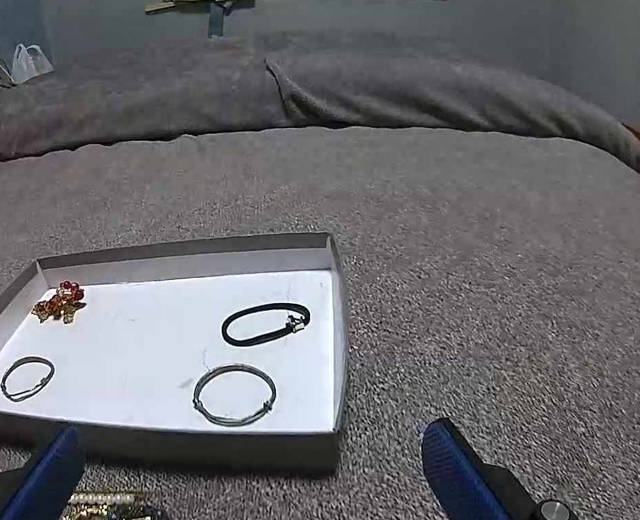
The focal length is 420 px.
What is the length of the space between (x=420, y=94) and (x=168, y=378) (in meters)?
0.671

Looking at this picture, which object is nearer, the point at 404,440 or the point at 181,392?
the point at 404,440

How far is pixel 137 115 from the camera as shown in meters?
0.770

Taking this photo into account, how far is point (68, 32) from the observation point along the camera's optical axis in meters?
1.889

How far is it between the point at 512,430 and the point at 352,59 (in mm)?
775

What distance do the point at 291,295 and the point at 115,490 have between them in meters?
0.193

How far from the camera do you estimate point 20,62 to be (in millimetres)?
1582

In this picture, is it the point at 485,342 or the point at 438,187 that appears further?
the point at 438,187

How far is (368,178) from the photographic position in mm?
530

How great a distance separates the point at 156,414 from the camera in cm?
23.0

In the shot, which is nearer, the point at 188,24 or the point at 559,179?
the point at 559,179

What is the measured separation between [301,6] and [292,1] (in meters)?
0.054

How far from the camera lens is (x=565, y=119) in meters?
0.693

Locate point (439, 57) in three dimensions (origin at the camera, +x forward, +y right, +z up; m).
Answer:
(1.024, 0.339, 0.552)

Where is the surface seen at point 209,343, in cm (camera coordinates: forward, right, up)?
(28.5, -7.7, -5.9)

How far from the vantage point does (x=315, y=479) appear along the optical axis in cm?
19.3

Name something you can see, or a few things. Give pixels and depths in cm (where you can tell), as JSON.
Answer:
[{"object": "black band", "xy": [266, 324]}, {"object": "shallow white tray", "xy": [145, 437], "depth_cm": 18.3}]

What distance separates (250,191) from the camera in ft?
1.680
